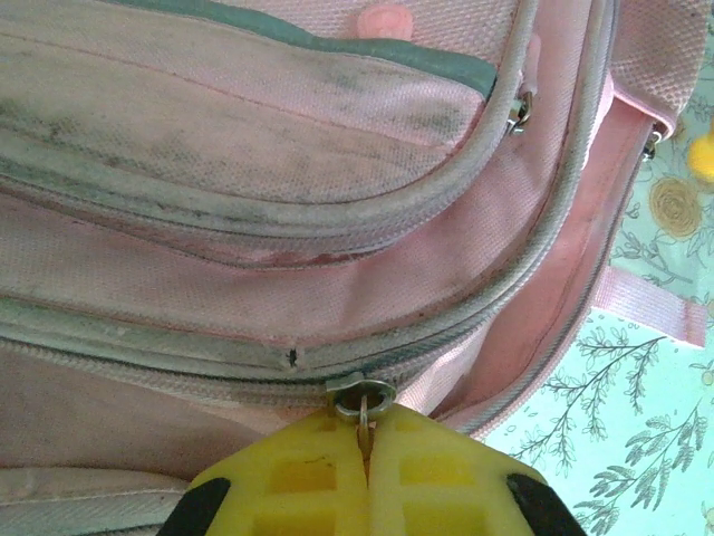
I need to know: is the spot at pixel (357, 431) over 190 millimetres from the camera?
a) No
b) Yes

a

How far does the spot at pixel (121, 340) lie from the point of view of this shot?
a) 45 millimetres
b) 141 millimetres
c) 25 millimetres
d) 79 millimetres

d

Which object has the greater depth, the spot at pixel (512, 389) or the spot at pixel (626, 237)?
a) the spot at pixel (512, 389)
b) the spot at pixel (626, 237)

b

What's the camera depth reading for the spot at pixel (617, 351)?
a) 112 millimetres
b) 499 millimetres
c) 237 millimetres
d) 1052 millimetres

c

